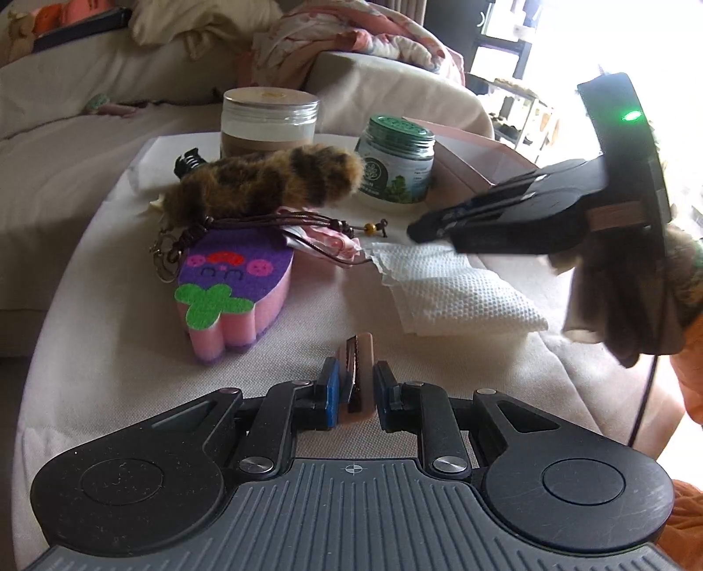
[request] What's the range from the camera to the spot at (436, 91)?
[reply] Roughly 44.3 cm.
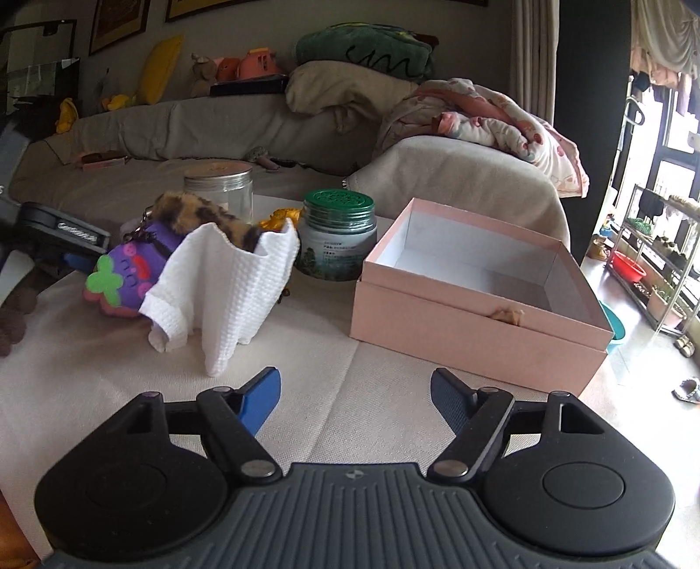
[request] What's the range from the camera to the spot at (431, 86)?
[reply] Roughly 62.8 cm.
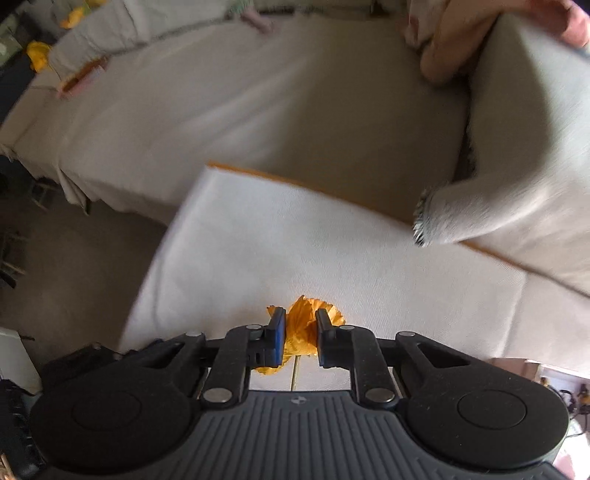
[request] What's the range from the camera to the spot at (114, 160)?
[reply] Roughly 49.4 cm.
